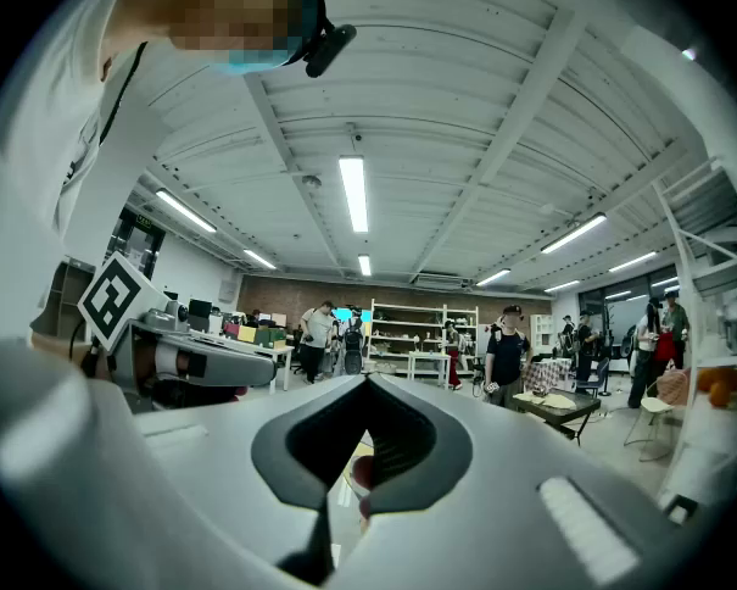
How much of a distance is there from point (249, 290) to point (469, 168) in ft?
19.16

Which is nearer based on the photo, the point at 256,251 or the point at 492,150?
the point at 492,150

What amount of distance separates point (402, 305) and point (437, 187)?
134.09 inches

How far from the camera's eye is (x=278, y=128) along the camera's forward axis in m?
1.23

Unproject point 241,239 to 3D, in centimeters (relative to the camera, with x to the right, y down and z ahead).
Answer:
(-285.8, -122.1, 357.7)

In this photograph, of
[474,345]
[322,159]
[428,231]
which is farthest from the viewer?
[474,345]

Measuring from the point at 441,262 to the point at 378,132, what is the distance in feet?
11.43

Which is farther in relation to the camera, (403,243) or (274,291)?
(274,291)

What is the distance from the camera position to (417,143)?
1.40 metres

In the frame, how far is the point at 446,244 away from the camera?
3351 mm

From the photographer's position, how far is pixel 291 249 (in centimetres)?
427.9

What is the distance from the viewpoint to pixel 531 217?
2075 mm

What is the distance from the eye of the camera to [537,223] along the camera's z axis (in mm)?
2165

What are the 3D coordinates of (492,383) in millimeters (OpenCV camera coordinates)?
(1242, 902, 1564)

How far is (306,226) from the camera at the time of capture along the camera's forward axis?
3132mm

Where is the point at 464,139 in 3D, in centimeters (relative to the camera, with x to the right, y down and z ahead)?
(89.0, -141.9, 125.7)

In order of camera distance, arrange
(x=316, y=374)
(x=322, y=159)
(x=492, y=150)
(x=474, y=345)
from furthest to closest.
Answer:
(x=474, y=345) → (x=316, y=374) → (x=322, y=159) → (x=492, y=150)

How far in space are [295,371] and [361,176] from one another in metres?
4.15

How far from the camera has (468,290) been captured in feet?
16.02

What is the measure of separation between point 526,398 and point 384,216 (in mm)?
2855

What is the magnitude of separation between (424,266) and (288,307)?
3.76 meters

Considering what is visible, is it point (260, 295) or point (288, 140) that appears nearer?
point (288, 140)

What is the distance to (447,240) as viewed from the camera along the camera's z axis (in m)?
3.21
